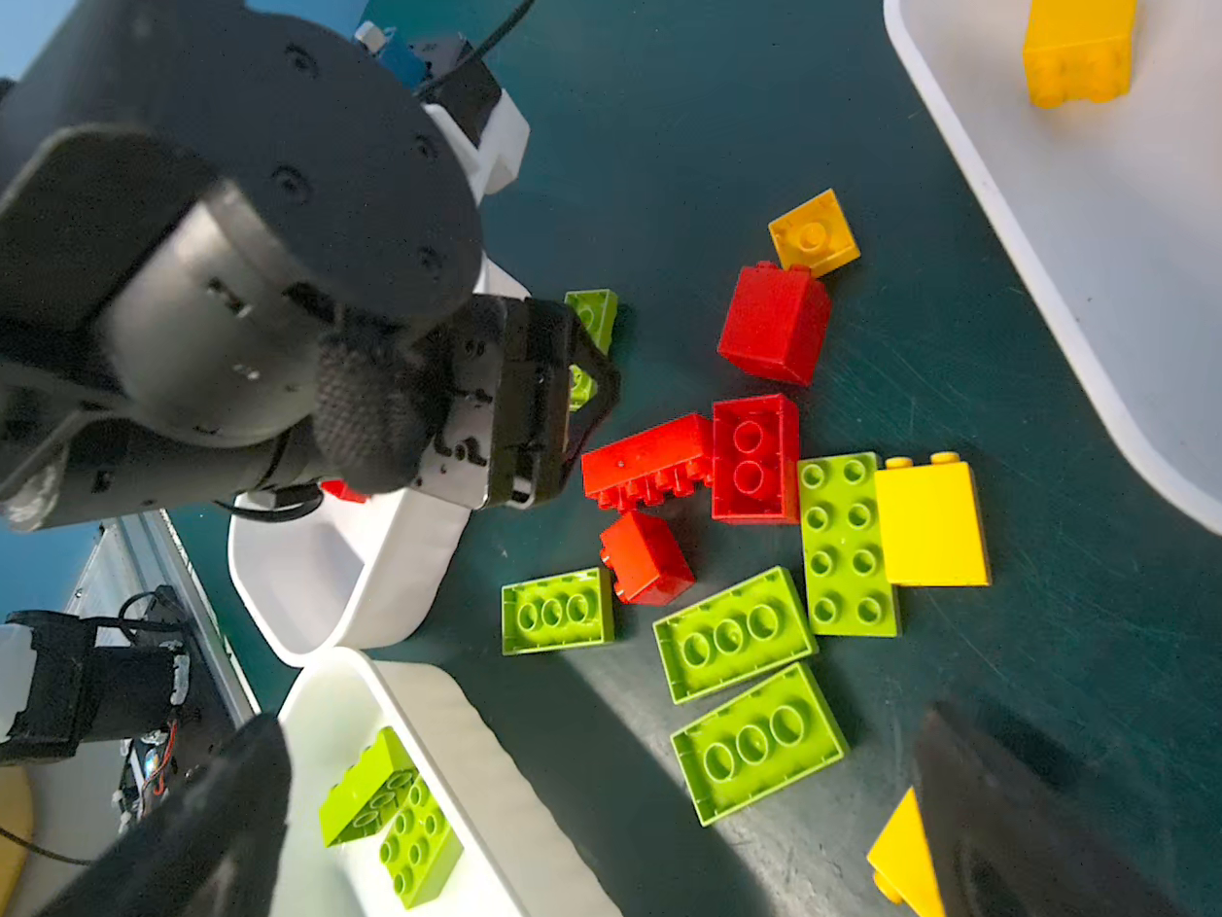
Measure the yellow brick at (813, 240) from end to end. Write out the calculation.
Physical span ≈ 3.3 cm
Edges: (797, 207), (828, 272)
Span in pixels = sqrt((828 - 797)^2 + (272 - 207)^2) = 72 px
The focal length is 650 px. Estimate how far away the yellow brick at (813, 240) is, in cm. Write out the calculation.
Depth = focal length * physical span / span in pixels = 650 * 3.3 / 72 = 29.8 cm
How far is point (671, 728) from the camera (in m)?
0.28
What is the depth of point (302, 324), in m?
0.11
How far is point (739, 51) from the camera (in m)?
0.37
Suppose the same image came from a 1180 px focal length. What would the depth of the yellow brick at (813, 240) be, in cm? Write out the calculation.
Depth = focal length * physical span / span in pixels = 1180 * 3.3 / 72 = 54.1 cm
